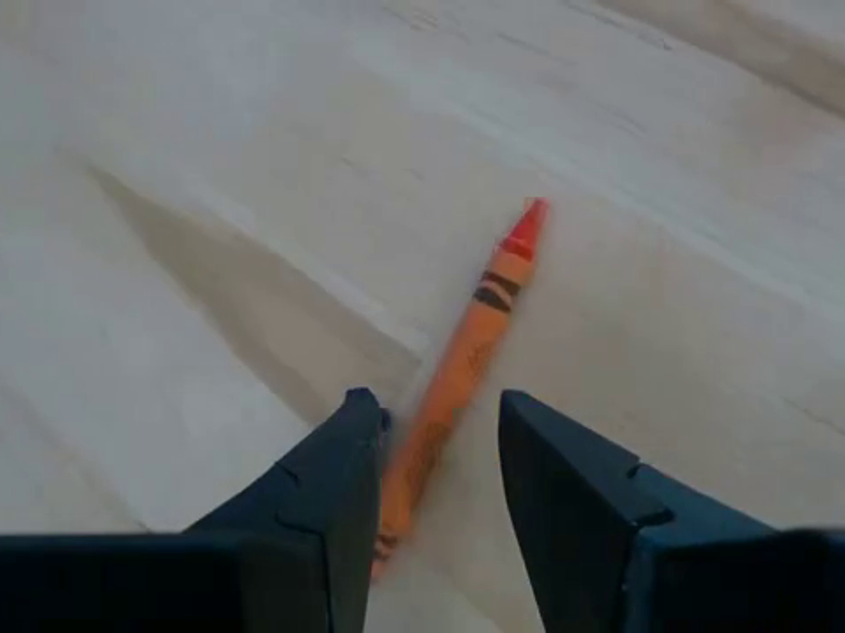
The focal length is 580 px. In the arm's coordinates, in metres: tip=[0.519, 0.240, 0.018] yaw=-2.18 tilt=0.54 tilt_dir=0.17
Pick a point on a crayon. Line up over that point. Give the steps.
Crayon: pixel (467, 343)
Where the gripper would land: (471, 402)
Gap right in the image ≈ -0.001 m
Gap up in the image ≈ 0.013 m
Image right, in the arm's axes = (cos(yaw), sin(yaw)) = (cos(-2.18), sin(-2.18)) = (-0.572, -0.820)
Image up, in the arm's axes = (-sin(yaw), cos(yaw)) = (0.820, -0.572)
Move = gap right × image right + gap up × image up = -0.001 × (-0.572, -0.820) + 0.013 × (0.820, -0.572) = (0.011, -0.007) m
Target = tip + move = (0.519, 0.240) + (0.011, -0.007) = (0.530, 0.233) m
Distance to move = √(0.011² + (-0.007)²) = 0.013 m
Already lined up (within 0.02 m)? 0.013 < 0.02, so yes
